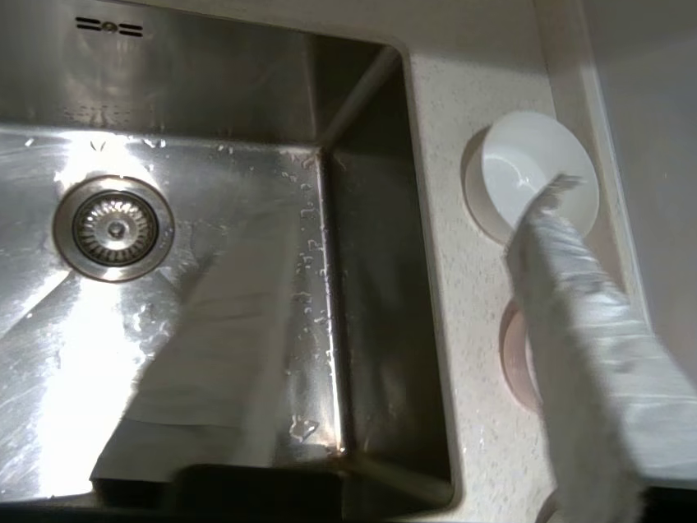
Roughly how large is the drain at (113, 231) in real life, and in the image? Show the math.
True span ≈ 10.9 cm
Opposite edges: (113, 177), (113, 280)
Span in the image = 280 − 177 = 103 px
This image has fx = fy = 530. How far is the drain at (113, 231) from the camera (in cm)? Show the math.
Distance = focal length × true span / span in the image = 530 × 10.9 / 103 = 56.1 cm
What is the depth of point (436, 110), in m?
0.478
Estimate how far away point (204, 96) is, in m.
0.510
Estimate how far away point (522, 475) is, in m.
0.408
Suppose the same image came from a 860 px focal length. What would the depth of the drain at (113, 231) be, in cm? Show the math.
Distance = focal length × true span / span in the image = 860 × 10.9 / 103 = 91.0 cm
